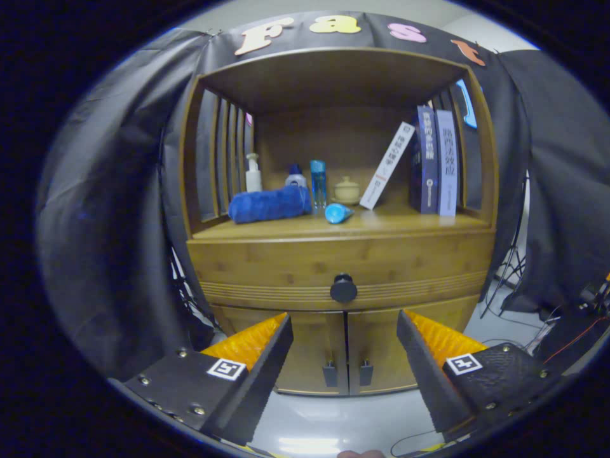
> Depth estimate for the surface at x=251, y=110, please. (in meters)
approximately 0.545 meters
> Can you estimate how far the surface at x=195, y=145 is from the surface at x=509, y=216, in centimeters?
approximately 121.8 centimeters
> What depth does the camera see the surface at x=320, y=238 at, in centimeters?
approximately 28.8 centimeters
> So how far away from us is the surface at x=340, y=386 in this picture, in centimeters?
approximately 39.7 centimeters
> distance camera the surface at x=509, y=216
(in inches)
approximately 24.8 inches
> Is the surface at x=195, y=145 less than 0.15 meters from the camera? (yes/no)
no
